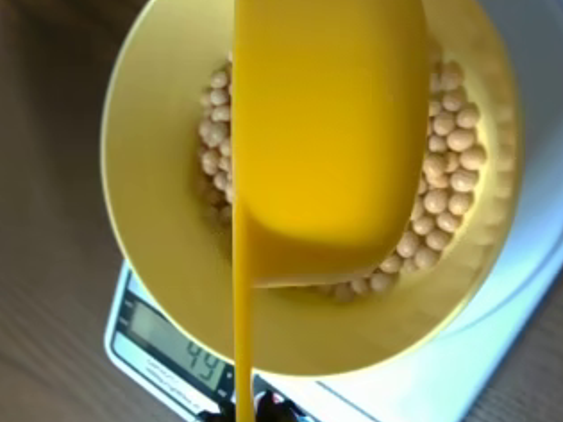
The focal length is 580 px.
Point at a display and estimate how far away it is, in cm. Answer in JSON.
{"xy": [158, 338], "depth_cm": 26.7}
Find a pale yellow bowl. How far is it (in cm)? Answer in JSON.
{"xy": [320, 338], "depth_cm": 17.0}
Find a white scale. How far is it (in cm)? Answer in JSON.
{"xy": [379, 421], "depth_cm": 21.4}
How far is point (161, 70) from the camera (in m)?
0.179
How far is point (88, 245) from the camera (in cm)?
30.3
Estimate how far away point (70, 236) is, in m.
0.308
